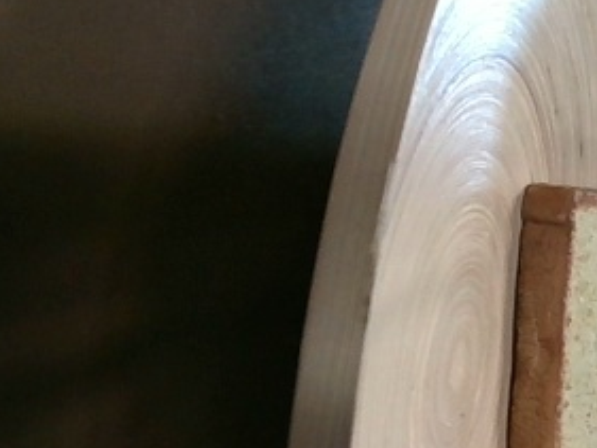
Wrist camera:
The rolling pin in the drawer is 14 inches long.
Prompt: Tell me how far into the scene point [256, 253] sits, measured from the camera. (Unit: mm) Digits only.
Response: 189

Prompt: depth from camera for the plate at [476, 213]
(Unit: mm) Digits only.
Response: 224

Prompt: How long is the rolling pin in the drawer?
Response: The rolling pin in the drawer is 14 inches long.

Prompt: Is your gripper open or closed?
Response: I can't tell; my gripper isn't in view

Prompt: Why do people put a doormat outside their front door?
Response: People use a doormat to wipe dirt off their shoes before going inside.

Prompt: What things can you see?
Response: A shiny swirl-patterned surface with a curved rim, a pale item with a brown edge like bread, and a dark area

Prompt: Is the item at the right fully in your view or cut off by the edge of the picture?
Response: It is cut off by the right edge of the picture.

